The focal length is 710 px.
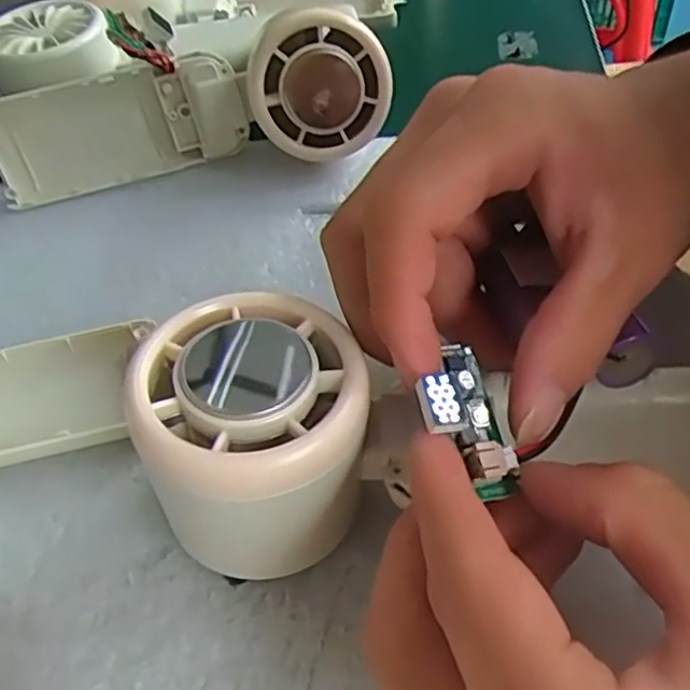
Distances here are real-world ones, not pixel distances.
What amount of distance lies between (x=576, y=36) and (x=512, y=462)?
3.351ft

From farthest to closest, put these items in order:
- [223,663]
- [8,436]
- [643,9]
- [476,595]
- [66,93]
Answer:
[643,9], [66,93], [8,436], [223,663], [476,595]

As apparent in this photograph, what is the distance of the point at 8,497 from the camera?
212 millimetres

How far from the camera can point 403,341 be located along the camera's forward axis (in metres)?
0.155

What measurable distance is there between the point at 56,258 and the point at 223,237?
0.218ft

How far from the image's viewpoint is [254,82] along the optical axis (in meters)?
0.276

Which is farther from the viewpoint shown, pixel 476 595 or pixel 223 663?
pixel 223 663

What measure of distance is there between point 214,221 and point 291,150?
0.042 meters

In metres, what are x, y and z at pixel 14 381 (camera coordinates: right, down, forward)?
(-0.106, 0.012, 0.231)

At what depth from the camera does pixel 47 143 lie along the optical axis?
0.974ft

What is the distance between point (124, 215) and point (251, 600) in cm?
17.5

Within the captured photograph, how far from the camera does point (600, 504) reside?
0.435 feet

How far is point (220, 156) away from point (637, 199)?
194 mm

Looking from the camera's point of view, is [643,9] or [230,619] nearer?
[230,619]

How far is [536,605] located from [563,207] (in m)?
0.095

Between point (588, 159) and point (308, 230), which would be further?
point (308, 230)

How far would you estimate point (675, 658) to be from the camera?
0.109 m

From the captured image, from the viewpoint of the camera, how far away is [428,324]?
0.511 feet

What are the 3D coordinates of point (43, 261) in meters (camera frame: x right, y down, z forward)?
(-0.117, -0.033, 0.282)

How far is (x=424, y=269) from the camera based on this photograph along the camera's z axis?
0.500 feet

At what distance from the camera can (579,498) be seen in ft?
0.445

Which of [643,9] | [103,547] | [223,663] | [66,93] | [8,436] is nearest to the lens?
[223,663]

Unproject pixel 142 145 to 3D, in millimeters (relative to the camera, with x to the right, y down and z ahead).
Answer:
(-85, -84, 303)
